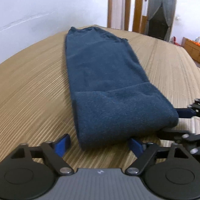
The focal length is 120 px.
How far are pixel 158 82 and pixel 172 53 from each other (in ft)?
1.137

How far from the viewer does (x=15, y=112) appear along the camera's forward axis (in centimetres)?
18.6

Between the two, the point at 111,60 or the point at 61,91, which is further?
the point at 111,60

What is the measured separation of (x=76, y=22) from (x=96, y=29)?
1.133 ft

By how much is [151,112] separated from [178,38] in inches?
204.33

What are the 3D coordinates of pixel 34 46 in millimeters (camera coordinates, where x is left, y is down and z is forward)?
(333, -281, 473)

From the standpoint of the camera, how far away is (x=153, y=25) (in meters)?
3.500

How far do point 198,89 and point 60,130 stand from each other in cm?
38.8

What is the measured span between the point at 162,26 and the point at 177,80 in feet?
15.673

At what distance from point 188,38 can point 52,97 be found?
17.468 feet

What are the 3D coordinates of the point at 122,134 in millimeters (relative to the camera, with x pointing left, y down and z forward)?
(-27, 40, 131)

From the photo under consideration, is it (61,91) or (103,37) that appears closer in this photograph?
(61,91)

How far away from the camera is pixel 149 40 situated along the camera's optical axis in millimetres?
559

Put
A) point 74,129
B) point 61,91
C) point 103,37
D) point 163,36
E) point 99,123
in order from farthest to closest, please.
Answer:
point 163,36
point 103,37
point 61,91
point 74,129
point 99,123

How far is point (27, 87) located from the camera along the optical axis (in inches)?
9.47

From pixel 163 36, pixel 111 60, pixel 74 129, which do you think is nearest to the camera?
pixel 74 129

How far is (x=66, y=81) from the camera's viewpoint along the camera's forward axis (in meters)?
0.251

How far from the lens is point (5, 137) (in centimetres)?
14.7

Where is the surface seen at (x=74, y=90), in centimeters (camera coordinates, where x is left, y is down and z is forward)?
(5.1, -2.0, 22.3)

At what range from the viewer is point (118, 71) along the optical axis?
26.9cm

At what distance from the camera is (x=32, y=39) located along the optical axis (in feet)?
1.632

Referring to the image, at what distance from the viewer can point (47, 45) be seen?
45.2cm

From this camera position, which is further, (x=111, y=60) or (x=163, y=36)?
(x=163, y=36)
